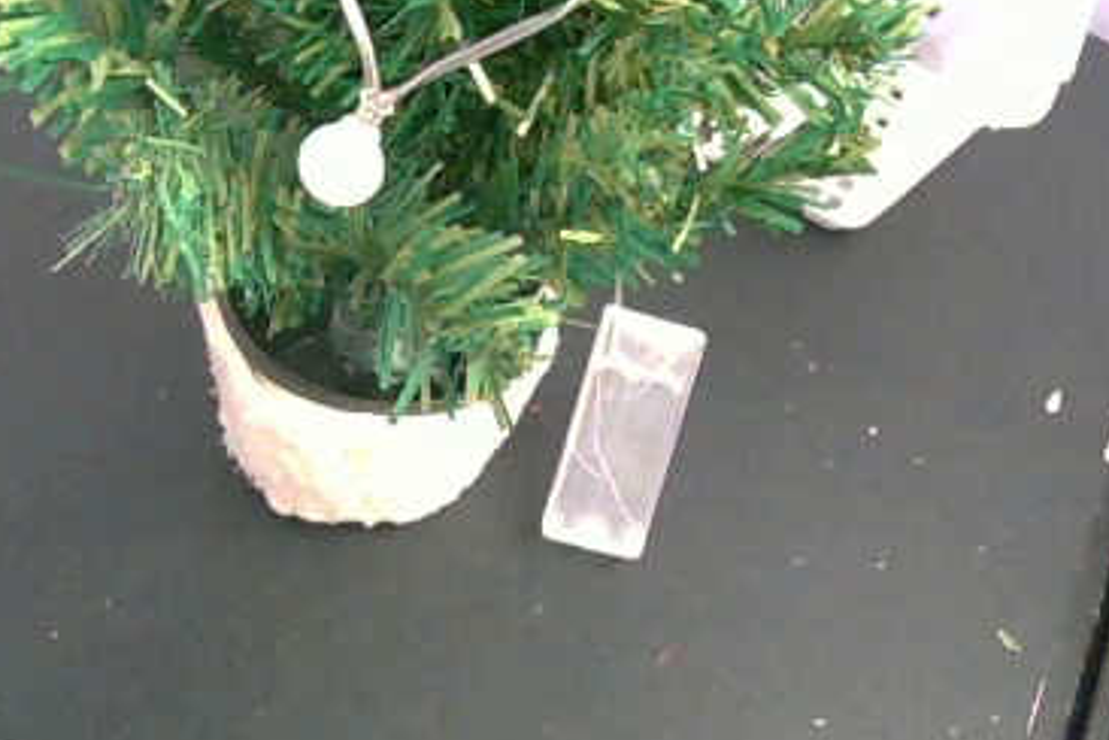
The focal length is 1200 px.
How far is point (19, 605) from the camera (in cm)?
32.6
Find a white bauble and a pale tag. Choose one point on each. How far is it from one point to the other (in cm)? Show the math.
White bauble: pixel (346, 162), depth ≈ 21.7 cm
Pale tag: pixel (622, 435), depth ≈ 37.9 cm
Gap in the image plane ≈ 7.3 cm
Depth gap = 37.9 - 21.7 = 16.2 cm
Distance = sqrt(gap in the image plane^2 + depth gap^2) = sqrt(7.3^2 + 16.2^2) = 17.8 cm
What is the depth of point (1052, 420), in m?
0.50
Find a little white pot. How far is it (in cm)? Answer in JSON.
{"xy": [346, 447], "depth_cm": 32.7}
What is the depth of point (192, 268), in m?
0.21
